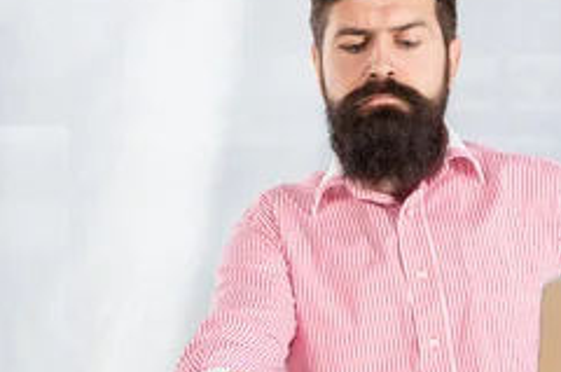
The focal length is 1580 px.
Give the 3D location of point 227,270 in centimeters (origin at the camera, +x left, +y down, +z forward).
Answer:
(8, 13, 243)

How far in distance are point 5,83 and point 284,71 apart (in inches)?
23.9

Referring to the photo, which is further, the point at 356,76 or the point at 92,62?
the point at 92,62

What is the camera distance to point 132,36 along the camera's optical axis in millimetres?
3349

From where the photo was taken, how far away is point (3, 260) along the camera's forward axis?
348 centimetres

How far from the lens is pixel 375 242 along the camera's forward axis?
95.4 inches

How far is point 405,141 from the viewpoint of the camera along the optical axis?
2433 millimetres

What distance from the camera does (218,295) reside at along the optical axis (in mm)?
2403

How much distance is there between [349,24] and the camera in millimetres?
2479

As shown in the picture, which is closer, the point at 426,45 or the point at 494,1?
the point at 426,45

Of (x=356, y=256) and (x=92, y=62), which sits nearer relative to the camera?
(x=356, y=256)

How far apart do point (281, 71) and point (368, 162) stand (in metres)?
0.93

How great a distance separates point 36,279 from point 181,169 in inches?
16.2

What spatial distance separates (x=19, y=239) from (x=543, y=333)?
7.19 ft

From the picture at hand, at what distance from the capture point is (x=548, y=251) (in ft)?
7.95

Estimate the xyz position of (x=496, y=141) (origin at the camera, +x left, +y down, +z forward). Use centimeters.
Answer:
(-45, -9, 327)

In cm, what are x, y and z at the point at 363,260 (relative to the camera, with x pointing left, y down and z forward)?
(-13, 11, 241)

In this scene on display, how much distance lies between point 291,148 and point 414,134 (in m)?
0.92

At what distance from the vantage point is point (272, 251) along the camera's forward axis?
7.98 feet

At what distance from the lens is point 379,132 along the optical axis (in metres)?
2.42

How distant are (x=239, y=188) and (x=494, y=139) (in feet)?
1.80
